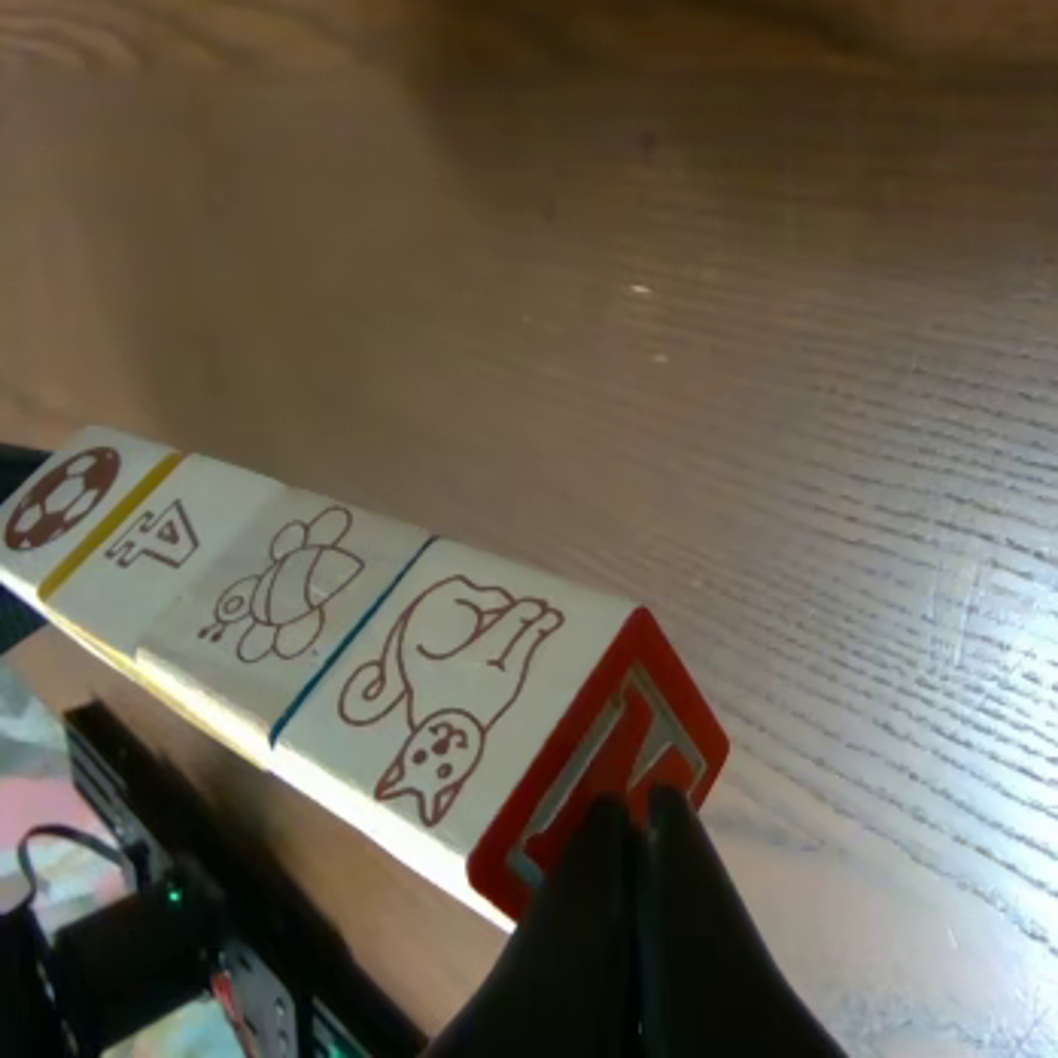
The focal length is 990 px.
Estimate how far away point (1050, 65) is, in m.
0.168
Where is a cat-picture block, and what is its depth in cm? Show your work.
Pixel: (454, 691)
Edges: (270, 769), (426, 534)
Size in pixels = √((426 - 270)² + (769 - 534)²) = 282 px
True size ≈ 3.1 cm
Distance = focal length · true size / size in pixels = 990 · 3.1 / 282 = 10.9 cm
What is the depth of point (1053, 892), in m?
0.200
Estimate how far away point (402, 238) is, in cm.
30.5
